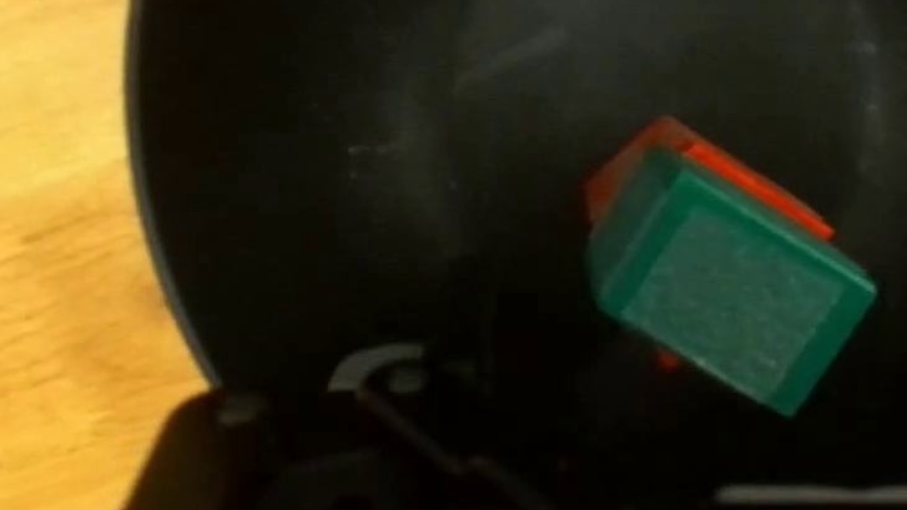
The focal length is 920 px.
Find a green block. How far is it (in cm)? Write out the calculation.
Position in the image: (712, 277)
Endpoints: (678, 355), (768, 207)
Size in the image = √((768 - 678)² + (355 - 207)²) = 173 px
Actual size ≈ 2.6 cm
Depth = focal length × actual size / size in the image = 920 × 2.6 / 173 = 13.8 cm
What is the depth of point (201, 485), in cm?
9.4
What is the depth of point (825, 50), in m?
0.194
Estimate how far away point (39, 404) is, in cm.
20.9
